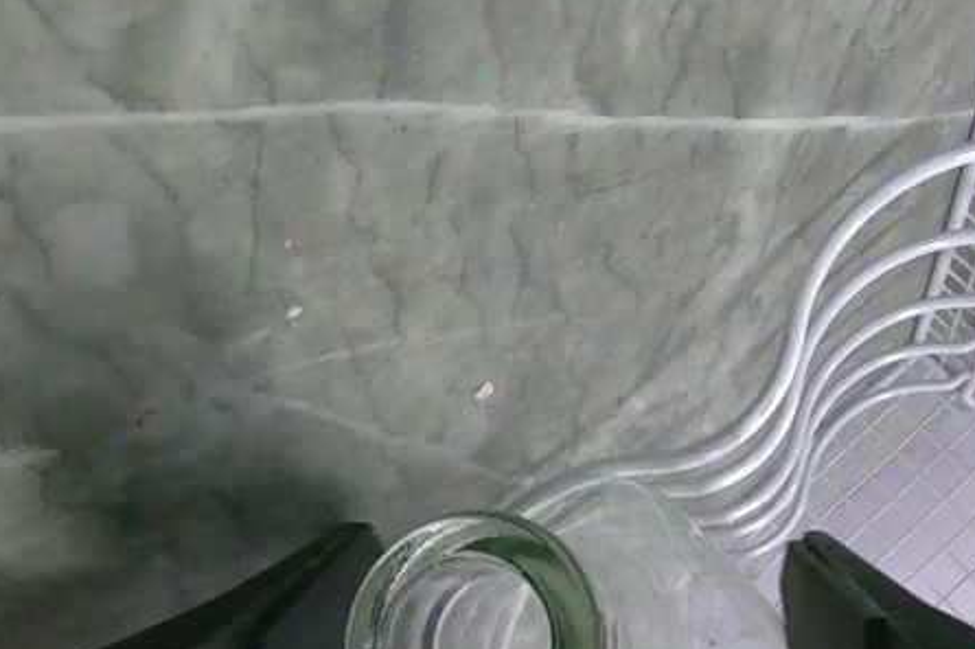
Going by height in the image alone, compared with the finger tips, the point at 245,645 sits lower.
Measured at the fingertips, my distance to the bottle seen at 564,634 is 0.045 m.
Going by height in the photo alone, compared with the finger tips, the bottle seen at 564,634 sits lower.
